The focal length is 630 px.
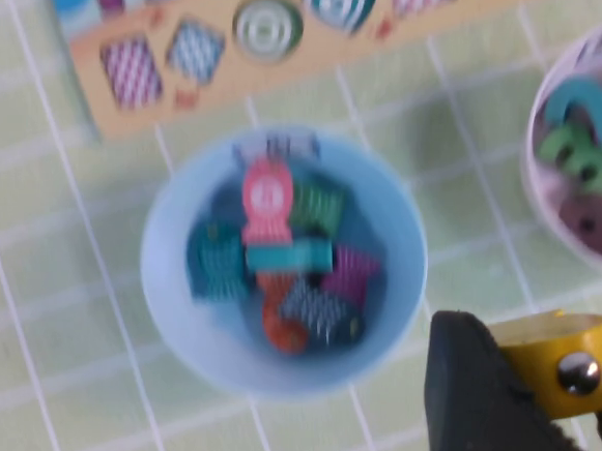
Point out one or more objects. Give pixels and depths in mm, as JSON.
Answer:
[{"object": "light blue plastic bowl", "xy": [170, 286], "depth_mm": 280}]

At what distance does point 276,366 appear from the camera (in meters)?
0.279

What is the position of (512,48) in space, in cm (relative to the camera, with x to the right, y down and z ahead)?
(10.4, -8.7, 31.1)

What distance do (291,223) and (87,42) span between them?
139 mm

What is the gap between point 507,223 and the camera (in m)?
0.304

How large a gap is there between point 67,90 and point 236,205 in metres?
0.105

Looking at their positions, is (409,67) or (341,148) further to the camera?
(409,67)

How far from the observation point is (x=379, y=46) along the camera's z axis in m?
0.313

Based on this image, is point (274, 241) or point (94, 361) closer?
point (274, 241)

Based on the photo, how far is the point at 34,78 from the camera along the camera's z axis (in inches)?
12.68

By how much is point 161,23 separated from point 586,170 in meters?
0.217

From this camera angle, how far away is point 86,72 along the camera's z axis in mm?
316

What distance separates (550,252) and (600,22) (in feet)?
0.382

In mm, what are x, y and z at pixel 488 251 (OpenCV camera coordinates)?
(90, 13, 303)

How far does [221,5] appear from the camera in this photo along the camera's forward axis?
1.035 ft

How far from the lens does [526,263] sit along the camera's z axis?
0.991 feet

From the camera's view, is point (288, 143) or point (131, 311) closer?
point (288, 143)

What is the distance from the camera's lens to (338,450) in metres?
0.298
